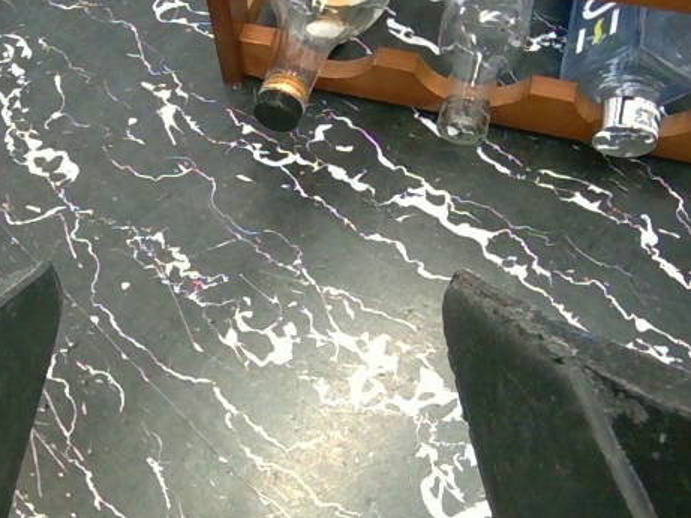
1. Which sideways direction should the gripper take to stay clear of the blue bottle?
left
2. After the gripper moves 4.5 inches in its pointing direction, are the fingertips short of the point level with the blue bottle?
yes
